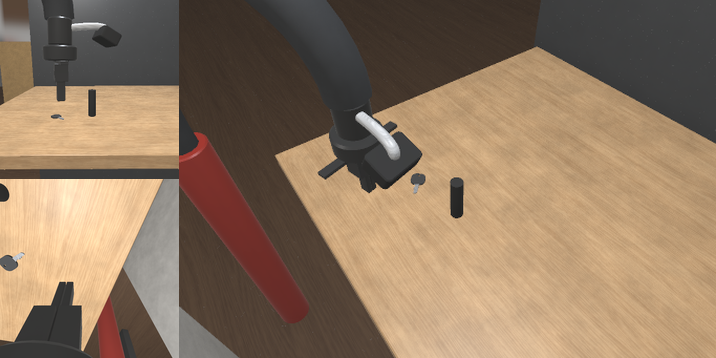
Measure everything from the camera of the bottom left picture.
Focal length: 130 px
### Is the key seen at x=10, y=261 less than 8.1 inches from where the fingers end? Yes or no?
Yes.

